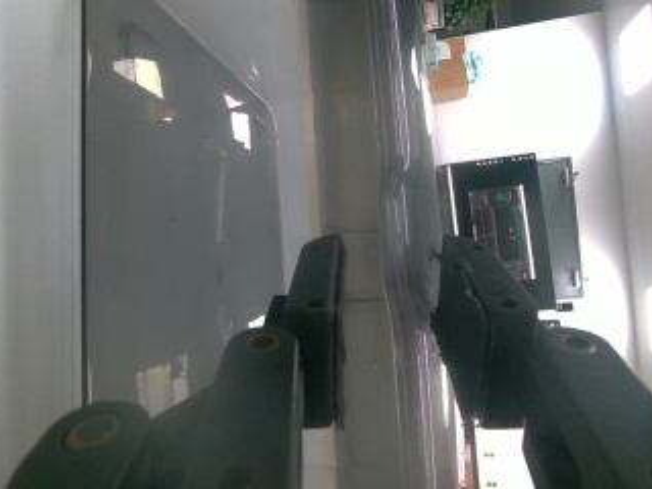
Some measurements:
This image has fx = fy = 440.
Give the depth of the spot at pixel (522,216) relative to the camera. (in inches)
64.3 inches
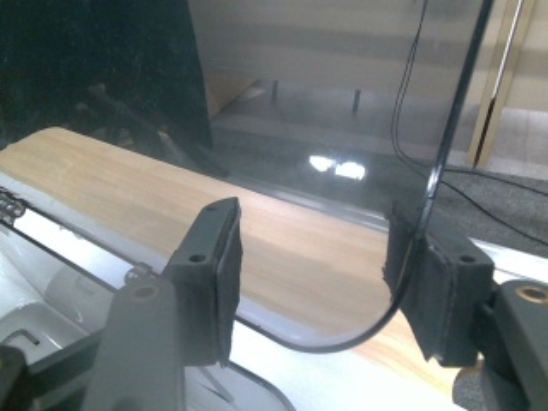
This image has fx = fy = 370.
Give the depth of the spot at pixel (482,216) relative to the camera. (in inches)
44.6 inches
